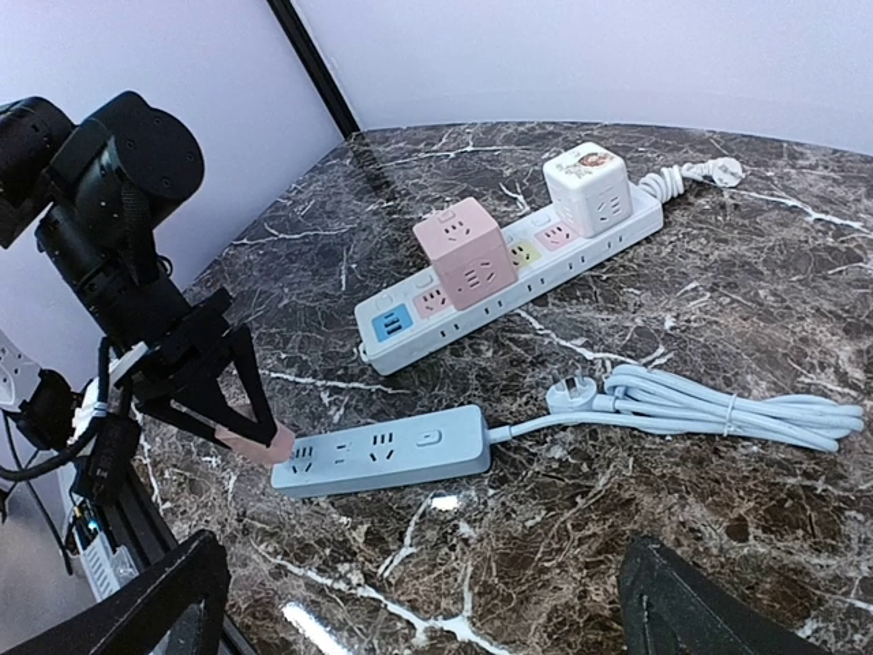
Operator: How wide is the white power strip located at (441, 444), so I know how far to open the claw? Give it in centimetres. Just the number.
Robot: 4.6
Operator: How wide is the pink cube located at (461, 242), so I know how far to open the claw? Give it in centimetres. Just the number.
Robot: 5.8
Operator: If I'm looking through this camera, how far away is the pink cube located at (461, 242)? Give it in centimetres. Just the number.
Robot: 35.0
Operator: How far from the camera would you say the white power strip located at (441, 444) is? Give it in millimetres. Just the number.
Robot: 312
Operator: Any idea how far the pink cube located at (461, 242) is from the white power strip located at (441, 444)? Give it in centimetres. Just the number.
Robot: 15.0
